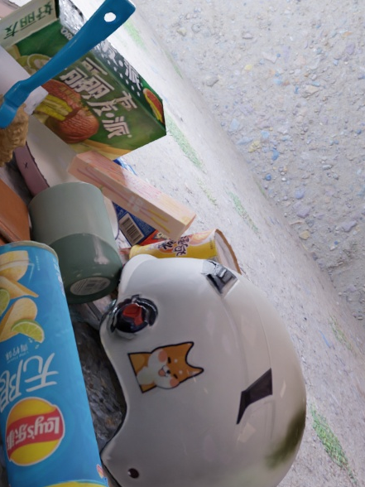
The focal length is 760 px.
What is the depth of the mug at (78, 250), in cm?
80.1
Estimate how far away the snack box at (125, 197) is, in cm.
92.6
